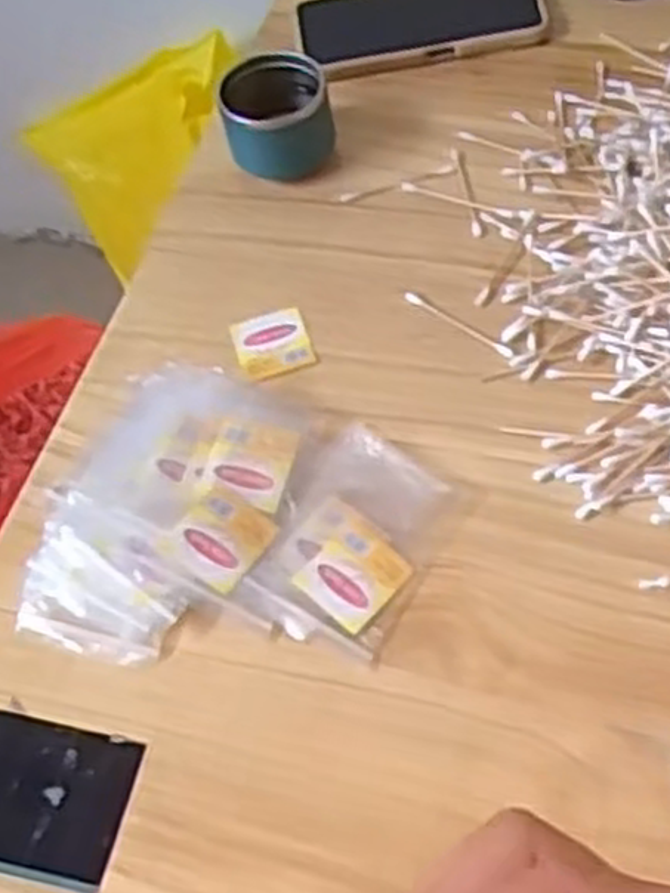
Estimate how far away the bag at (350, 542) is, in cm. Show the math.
Edge pixels: (395, 447), (288, 630)
Physical size ~ 9.8 cm
Size in the image = sqrt((395 - 288)**2 + (630 - 447)**2) = 212 px
Focal length ~ 1100 px
Distance = focal length * physical size / size in the image = 1100 * 9.8 / 212 = 50.8 cm
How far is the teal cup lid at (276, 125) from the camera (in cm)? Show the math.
Edge pixels: (279, 52), (280, 182)
Physical size ~ 7.7 cm
Size in the image = sqrt((280 - 279)**2 + (182 - 52)**2) = 130 px
Distance = focal length * physical size / size in the image = 1100 * 7.7 / 130 = 65.2 cm
